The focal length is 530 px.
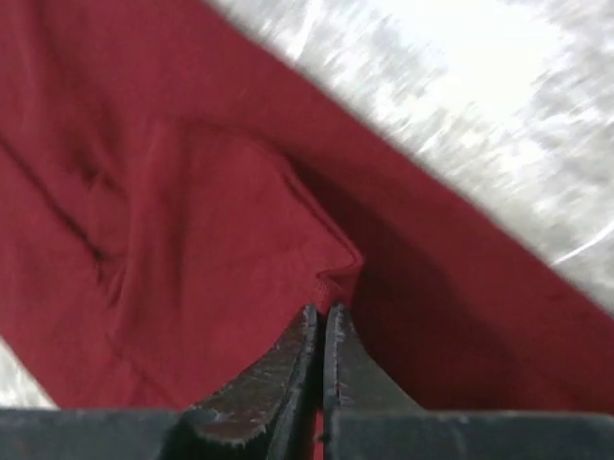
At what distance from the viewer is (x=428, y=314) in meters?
0.197

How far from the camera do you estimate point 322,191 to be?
0.216 m

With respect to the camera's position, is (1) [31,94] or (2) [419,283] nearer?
(2) [419,283]

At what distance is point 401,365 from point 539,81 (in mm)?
114

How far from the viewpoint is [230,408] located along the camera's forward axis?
0.079 metres

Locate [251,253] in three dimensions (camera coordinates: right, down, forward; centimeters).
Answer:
(-2.4, 1.1, 23.5)

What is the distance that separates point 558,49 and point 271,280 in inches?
5.56

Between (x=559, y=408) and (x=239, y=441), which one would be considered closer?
(x=239, y=441)

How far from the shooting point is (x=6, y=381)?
36.7cm

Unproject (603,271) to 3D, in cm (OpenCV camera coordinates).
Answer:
(10.2, 1.4, 17.5)

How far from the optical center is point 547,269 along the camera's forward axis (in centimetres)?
17.9

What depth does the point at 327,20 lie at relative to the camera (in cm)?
21.4

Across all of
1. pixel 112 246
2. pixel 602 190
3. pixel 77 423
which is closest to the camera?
pixel 77 423

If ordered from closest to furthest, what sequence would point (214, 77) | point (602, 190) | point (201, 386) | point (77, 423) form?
1. point (77, 423)
2. point (602, 190)
3. point (214, 77)
4. point (201, 386)

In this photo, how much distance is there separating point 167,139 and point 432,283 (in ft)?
0.422

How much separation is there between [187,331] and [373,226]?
0.356 ft

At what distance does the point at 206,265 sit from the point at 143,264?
3.0 cm

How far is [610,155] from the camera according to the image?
0.556 ft

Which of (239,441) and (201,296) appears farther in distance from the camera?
(201,296)

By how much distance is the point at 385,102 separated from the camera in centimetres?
20.6

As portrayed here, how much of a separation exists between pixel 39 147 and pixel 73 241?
53 mm

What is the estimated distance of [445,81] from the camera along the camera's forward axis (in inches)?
7.63

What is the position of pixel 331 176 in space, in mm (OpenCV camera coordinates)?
(10, -21, 215)
